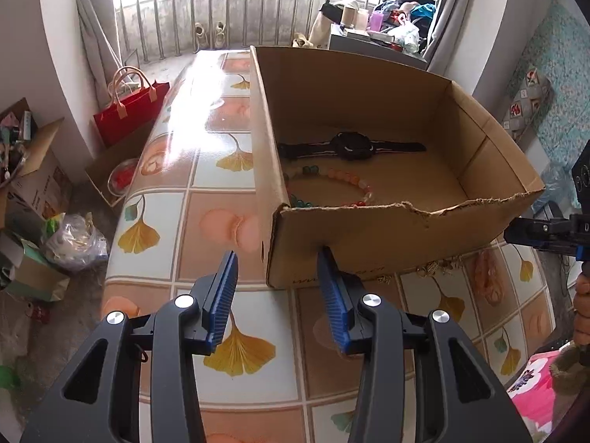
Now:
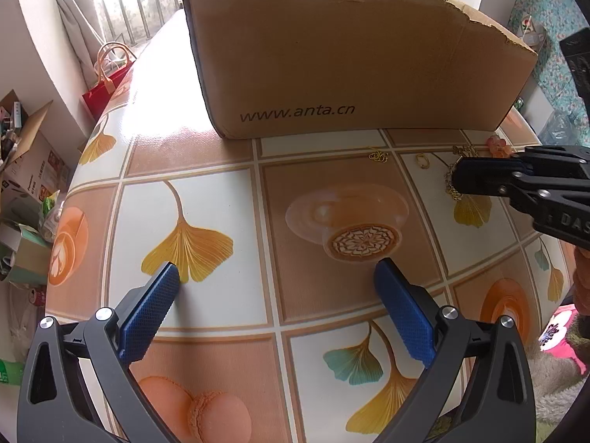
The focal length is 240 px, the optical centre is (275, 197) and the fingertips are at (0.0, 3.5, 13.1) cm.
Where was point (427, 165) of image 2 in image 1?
[424, 274]
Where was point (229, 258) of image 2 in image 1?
[273, 359]
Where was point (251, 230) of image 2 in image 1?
[288, 342]
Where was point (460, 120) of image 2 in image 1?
[460, 248]
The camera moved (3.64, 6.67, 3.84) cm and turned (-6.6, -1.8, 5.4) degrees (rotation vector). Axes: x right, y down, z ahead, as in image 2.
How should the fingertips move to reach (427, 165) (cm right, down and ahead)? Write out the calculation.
Same point in image 1: (424, 274)
Lens distortion: too large to triangulate
Estimated depth: about 14.9 cm
Right of the camera: about 11.2 cm
Down from the camera: about -2.3 cm
From the fingertips = (right, down, depth) - fingertips = (11.2, -2.3, 14.9) - (0.0, 3.5, 13.1) = (11.2, -5.8, 1.8) cm
Between the fingers? no
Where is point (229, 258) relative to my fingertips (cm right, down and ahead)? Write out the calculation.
Same point in image 1: (273, 359)
Lens distortion: large, but it mostly cancels out here
Corrected for the turn = (273, 359) rotated by (6.6, 1.8, -5.4) degrees = (293, 321)
Disparity in x = 293 - 229 = 64 px
Pixels from centre = 293 - 275 = 18 px
Depth = (focal length * move right - pixels from centre * move ahead) / disparity = (240 * 3.64 - 18 * 3.84) / 64 = (873.6 - 69.12) / 64 = 804.48 / 64 = 12.6 cm
Right of the camera = (x - centre x) * depth / focal length = (229 - 275) * 12.6 / 240 = -2.4 cm
Down from the camera = (y - centre y) * depth / focal length = (258 - 197) * 12.6 / 240 = 3.2 cm
From the fingertips = (right, down, depth) - fingertips = (-2.4, 3.2, 12.6) - (0.0, 3.5, 13.1) = (-2.4, -0.3, -0.5) cm
Between the fingers? maybe
